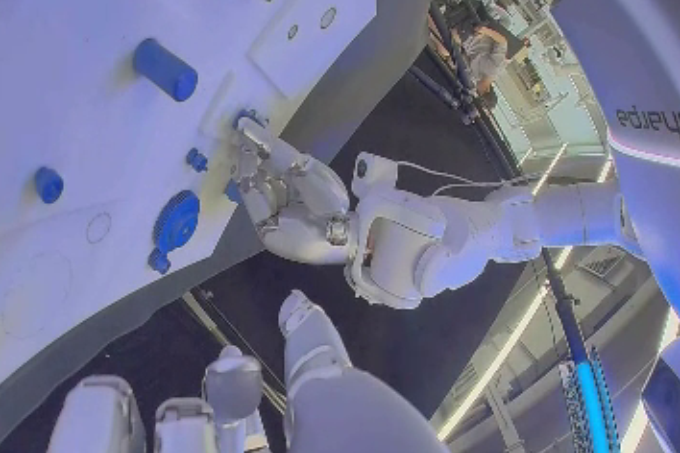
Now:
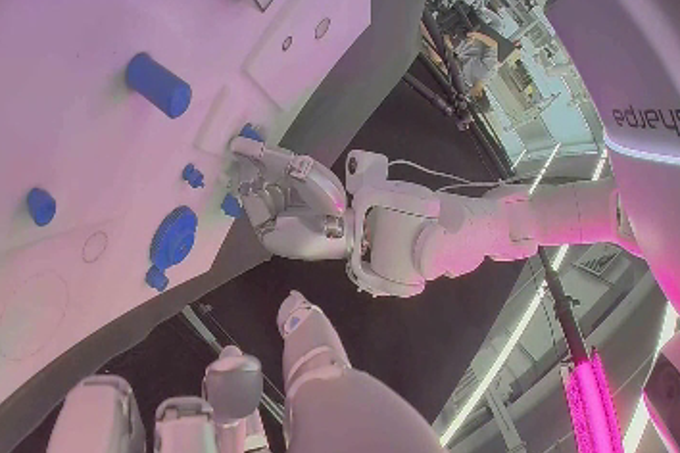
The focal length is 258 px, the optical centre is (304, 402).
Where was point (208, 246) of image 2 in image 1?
[210, 231]
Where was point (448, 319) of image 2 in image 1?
[449, 314]
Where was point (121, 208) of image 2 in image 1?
[126, 190]
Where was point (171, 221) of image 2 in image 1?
[175, 205]
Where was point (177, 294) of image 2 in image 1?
[179, 278]
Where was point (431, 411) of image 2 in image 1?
[429, 405]
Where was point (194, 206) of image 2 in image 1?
[198, 190]
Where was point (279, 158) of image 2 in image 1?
[282, 152]
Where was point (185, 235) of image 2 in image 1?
[188, 218]
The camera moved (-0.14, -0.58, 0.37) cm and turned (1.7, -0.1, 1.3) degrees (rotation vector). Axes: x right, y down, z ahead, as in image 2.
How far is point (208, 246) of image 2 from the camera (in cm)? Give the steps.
In image 1: (210, 231)
Lens distortion: too large to triangulate
Depth by eye ≈ 34.6 cm
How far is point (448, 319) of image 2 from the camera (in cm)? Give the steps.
In image 1: (449, 314)
Lens distortion: too large to triangulate
Depth by eye ≈ 120.1 cm
